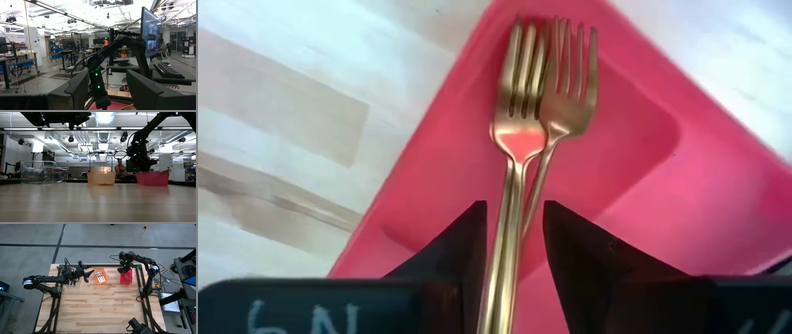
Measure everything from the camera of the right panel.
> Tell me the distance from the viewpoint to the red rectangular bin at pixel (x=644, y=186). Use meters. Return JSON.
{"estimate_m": 0.175}
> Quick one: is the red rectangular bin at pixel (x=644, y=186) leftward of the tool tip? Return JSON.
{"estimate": false}
